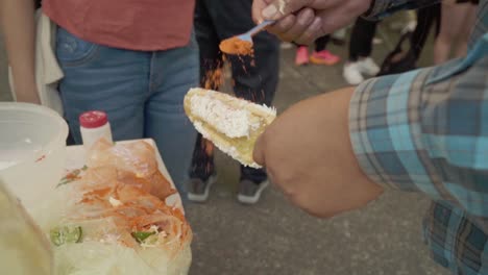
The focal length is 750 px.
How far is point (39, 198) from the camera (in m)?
1.602
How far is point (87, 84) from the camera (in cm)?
199.1
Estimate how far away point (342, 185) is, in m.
1.328
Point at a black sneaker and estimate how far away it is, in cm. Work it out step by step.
Position in the image: (250, 191)
Edges: (238, 198), (268, 181)
Size in pixels = √((268 - 238)² + (198 - 181)²) = 34 px
Real size ≈ 13.5 cm
Distance = focal length · real size / size in pixels = 750 · 13.5 / 34 = 297.8 cm
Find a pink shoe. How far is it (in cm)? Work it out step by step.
Position in the image: (324, 57)
Edges: (310, 56), (340, 58)
Size in pixels = √((340 - 310)² + (58 - 56)²) = 30 px
Real size ≈ 17.3 cm
Distance = focal length · real size / size in pixels = 750 · 17.3 / 30 = 432.5 cm
